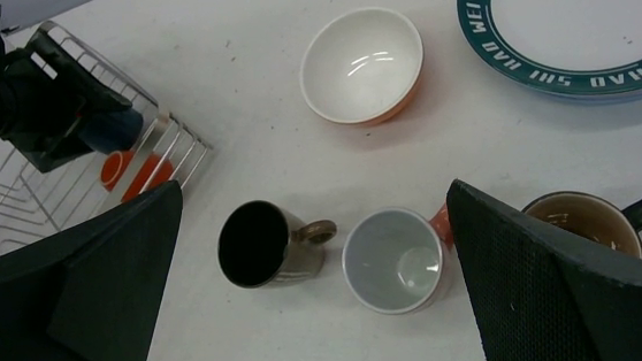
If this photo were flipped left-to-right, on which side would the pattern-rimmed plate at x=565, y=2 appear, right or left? Left
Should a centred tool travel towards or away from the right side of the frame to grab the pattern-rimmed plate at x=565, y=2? Towards
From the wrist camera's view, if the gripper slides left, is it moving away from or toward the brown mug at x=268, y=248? Toward
